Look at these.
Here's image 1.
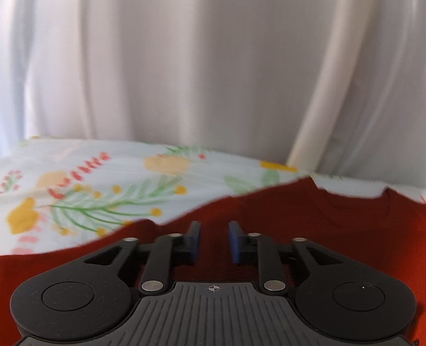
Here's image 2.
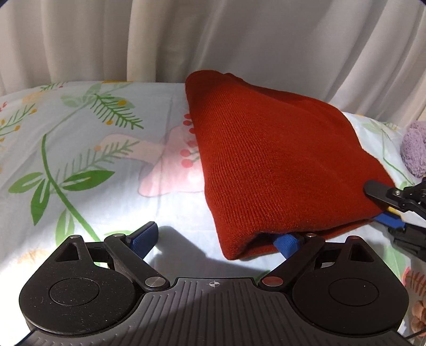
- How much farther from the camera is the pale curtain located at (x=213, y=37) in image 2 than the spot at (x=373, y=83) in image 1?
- 0.072m.
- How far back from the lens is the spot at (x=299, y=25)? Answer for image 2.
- 0.293m.
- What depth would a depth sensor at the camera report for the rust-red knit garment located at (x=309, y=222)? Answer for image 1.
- 0.213m.
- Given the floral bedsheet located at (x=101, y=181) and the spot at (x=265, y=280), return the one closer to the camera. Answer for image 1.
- The spot at (x=265, y=280).
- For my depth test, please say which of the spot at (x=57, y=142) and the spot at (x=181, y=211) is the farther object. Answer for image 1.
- The spot at (x=57, y=142).
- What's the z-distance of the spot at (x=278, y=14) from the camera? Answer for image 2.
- 0.274m.
